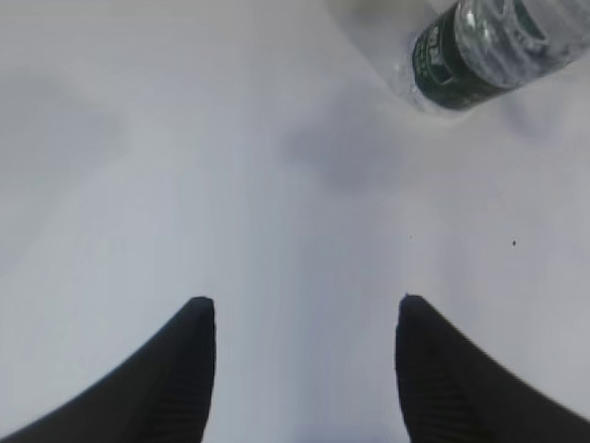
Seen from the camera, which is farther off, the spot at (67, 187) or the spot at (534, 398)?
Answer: The spot at (67, 187).
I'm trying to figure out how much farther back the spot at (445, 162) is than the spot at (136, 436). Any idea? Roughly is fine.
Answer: About 267 millimetres.
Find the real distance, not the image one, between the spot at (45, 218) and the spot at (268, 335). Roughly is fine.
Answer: About 153 millimetres.
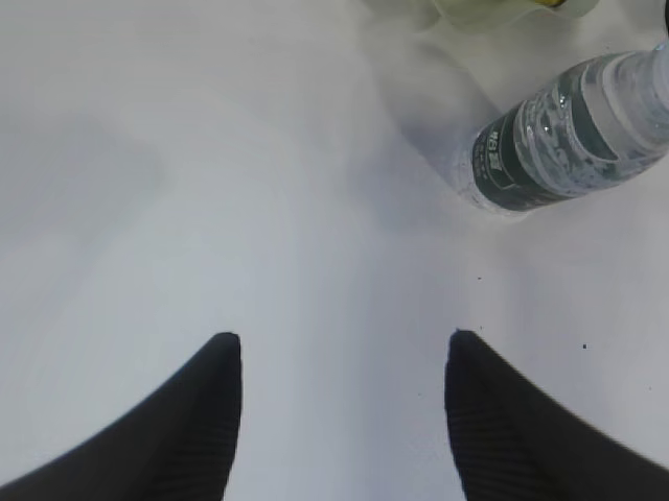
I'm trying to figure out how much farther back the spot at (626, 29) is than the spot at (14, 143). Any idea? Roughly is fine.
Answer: About 66 millimetres.
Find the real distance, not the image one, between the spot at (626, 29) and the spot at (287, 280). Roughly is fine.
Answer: About 300 millimetres.
